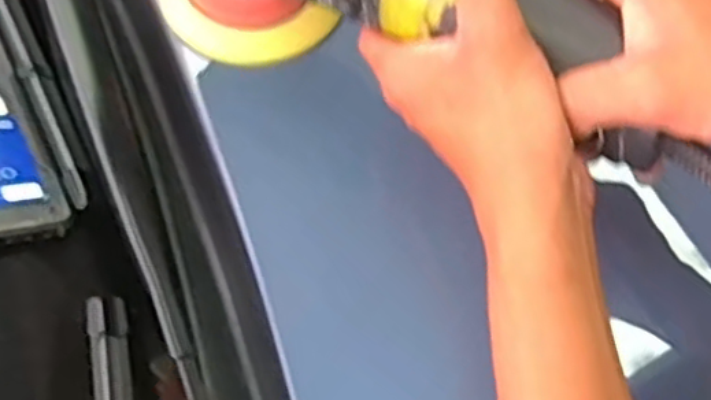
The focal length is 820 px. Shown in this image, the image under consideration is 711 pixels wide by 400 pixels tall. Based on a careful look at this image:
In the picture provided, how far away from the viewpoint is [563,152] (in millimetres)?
320

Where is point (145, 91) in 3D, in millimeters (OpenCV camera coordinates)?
(-125, -65, 547)

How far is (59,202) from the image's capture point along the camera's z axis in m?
0.460

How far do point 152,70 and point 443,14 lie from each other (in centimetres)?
25.8

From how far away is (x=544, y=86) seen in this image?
1.058 feet

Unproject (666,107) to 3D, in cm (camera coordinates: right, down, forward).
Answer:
(12.3, -3.7, 31.3)

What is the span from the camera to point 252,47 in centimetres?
47.1

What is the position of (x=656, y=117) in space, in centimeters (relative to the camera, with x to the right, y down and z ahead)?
(12.0, -3.3, 31.6)

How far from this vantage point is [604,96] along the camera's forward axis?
317 mm

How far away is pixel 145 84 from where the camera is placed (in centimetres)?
54.9

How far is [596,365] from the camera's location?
0.302 m

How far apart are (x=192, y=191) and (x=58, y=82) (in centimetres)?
9.2

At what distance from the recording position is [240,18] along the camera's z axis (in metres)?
0.468

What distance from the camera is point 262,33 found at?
470 millimetres

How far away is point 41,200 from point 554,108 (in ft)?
0.901
